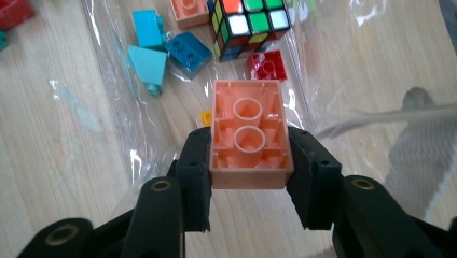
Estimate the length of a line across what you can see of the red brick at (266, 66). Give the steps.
Real size ≈ 3.8 cm
Opposite edges: (247, 70), (284, 64)
Size in pixels = √((284 − 247)² + (70 − 64)²) = 37 px
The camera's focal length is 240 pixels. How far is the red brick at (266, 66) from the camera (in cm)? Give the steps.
Distance = focal length × real size / size in pixels = 240 × 3.8 / 37 = 24.6 cm
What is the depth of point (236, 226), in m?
0.235
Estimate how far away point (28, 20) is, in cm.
20.7
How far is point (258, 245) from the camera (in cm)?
23.8
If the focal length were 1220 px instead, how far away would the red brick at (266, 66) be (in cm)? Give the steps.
Distance = focal length × real size / size in pixels = 1220 × 3.8 / 37 = 125.3 cm
